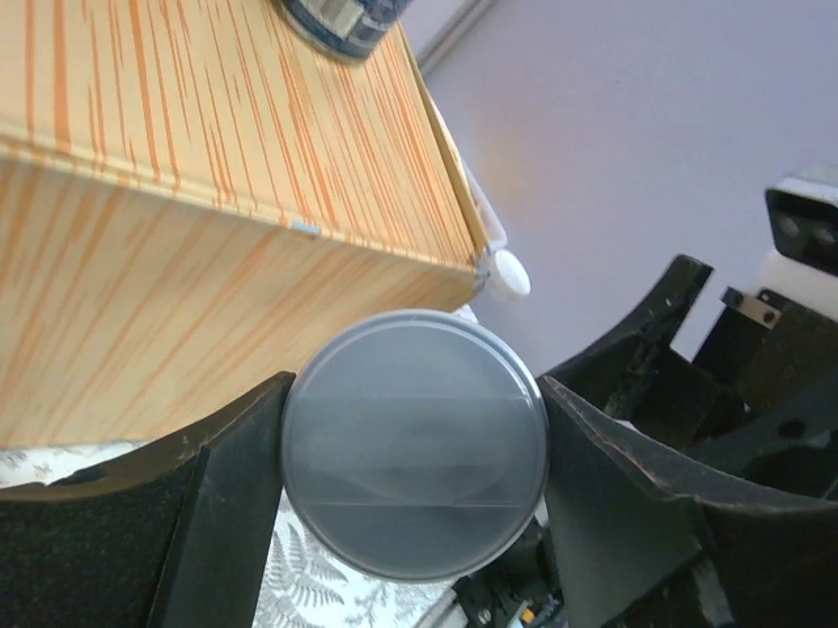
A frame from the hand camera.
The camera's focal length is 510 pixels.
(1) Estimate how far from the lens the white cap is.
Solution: 326 mm
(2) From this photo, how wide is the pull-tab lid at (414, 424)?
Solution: 64 mm
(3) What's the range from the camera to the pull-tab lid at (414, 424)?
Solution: 122 mm
